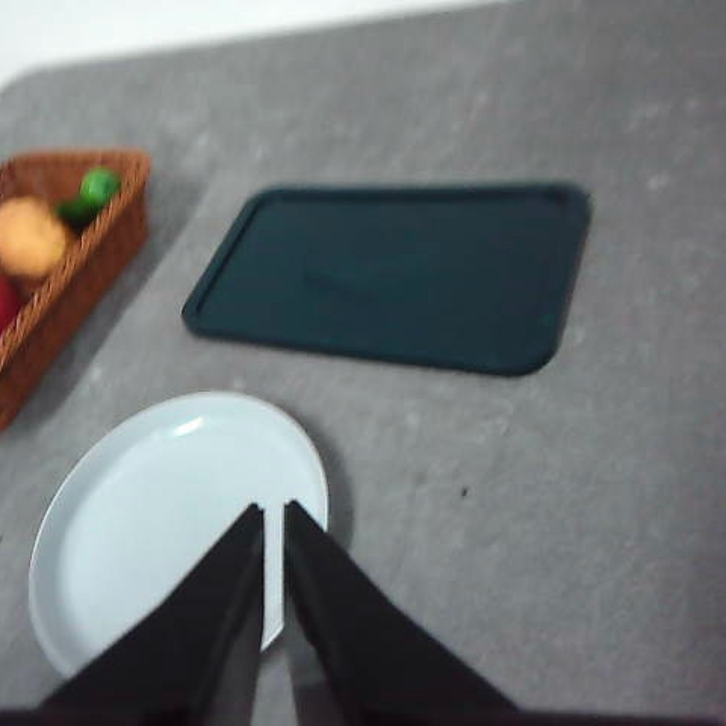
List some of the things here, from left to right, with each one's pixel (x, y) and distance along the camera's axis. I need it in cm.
1. green vegetable: [99, 185], 55.0 cm
2. white plate: [133, 516], 42.2 cm
3. dark green tray: [480, 279], 44.3 cm

